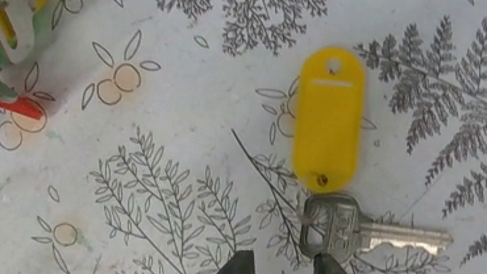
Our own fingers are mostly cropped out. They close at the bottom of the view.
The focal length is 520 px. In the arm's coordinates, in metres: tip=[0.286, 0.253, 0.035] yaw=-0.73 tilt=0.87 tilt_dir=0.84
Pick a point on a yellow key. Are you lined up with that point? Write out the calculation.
Yellow key: at (331, 87)
Going straight down, the gripper lands at: (283, 255)
Error right in the picture ≈ 0.017 m
Error up in the picture ≈ 0.056 m
Picture right, in the arm's axes = (cos(yaw), sin(yaw)) = (cos(-0.73), sin(-0.73)) = (0.745, -0.667)
Picture up, in the arm's axes = (-sin(yaw), cos(yaw)) = (0.667, 0.745)
Move = error right × picture right + error up × picture up = 0.017 × (0.745, -0.667) + 0.056 × (0.667, 0.745) = (0.050, 0.030) m
New position = tip + move = (0.286, 0.253) + (0.050, 0.030) = (0.336, 0.283) m
Length of the move = √(0.050² + 0.030²) = 0.058 m
Lined up (within 0.02 m)? 0.058 ≥ 0.02, so no
